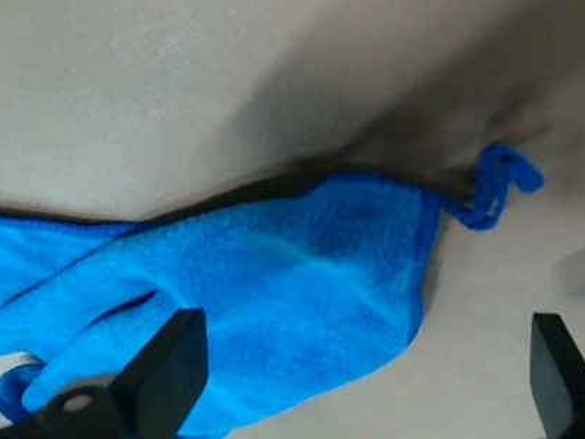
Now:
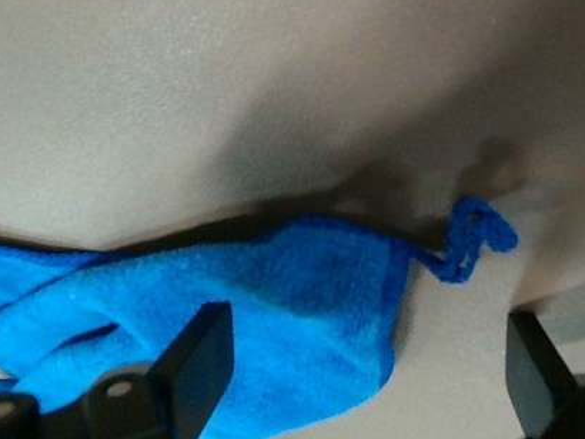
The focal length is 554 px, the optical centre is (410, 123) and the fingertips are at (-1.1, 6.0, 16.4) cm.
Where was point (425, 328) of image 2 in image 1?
[451, 282]
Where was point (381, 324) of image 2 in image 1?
[415, 270]
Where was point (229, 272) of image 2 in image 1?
[270, 226]
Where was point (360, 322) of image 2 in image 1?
[395, 267]
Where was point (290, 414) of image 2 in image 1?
[319, 376]
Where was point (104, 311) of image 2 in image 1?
[146, 275]
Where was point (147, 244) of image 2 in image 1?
[185, 210]
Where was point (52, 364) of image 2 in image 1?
[86, 338]
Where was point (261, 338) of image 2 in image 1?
[293, 300]
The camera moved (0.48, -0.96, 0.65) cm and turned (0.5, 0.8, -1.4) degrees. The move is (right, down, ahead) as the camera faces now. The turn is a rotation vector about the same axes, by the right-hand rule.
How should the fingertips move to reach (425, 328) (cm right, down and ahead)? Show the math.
Same point in image 1: (451, 282)
Lens distortion: small
Corrected for the turn = (451, 282) rotated by (-0.5, -0.8, 1.4) degrees = (439, 288)
Parallax in y = 288 - 328 = -40 px
Pixels from centre = 288 - 123 = 165 px
Depth = (focal length × move down - pixels from centre × move ahead) / parallax = (554 × (-0.96) - 165 × 0.65) / (-40) = (-531.84 - 107.25) / (-40) = -639.09 / (-40) = 16.0 cm
Right of the camera = (x - centre x) × depth / focal length = (425 - 410) × 16.0 / 554 = 0.4 cm
Down from the camera = (y - centre y) × depth / focal length = (328 - 123) × 16.0 / 554 = 5.9 cm
From the fingertips = (right, down, depth) - fingertips = (0.4, 5.9, 16.0) - (-1.1, 6.0, 16.4) = (1.5, -0.1, -0.4) cm
Between the fingers? yes
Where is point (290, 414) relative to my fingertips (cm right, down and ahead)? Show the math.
Same point in image 1: (319, 376)
Lens distortion: small
Corrected for the turn = (319, 376) rotated by (-0.5, -0.8, 1.4) degrees = (304, 380)
Parallax in y = 380 - 414 = -34 px
Pixels from centre = 380 - 123 = 257 px
Depth = (focal length × move down - pixels from centre × move ahead) / parallax = (554 × (-0.96) - 257 × 0.65) / (-34) = (-531.84 - 167.05) / (-34) = -698.89 / (-34) = 20.6 cm
Right of the camera = (x - centre x) × depth / focal length = (290 - 410) × 20.6 / 554 = -4.5 cm
Down from the camera = (y - centre y) × depth / focal length = (414 - 123) × 20.6 / 554 = 10.8 cm
From the fingertips = (right, down, depth) - fingertips = (-4.5, 10.8, 20.6) - (-1.1, 6.0, 16.4) = (-3.4, 4.8, 4.2) cm
Between the fingers? no
